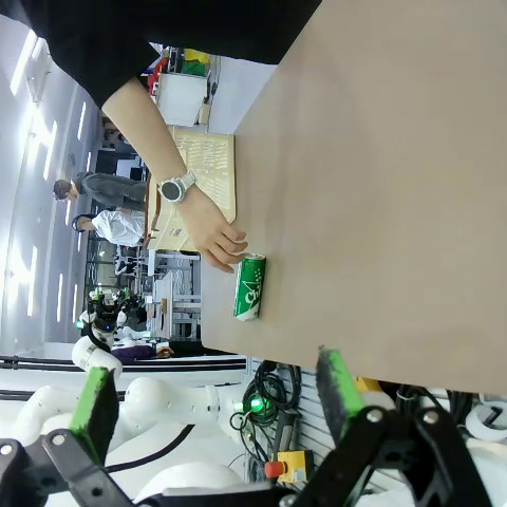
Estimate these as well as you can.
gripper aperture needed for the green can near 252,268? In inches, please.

around 2.0 in

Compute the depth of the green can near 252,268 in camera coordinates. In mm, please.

around 760 mm

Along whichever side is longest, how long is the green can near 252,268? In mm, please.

around 145 mm

